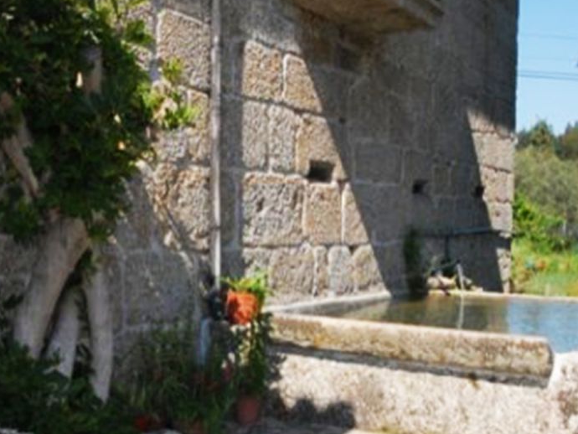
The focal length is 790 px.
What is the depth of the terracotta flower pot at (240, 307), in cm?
448.0
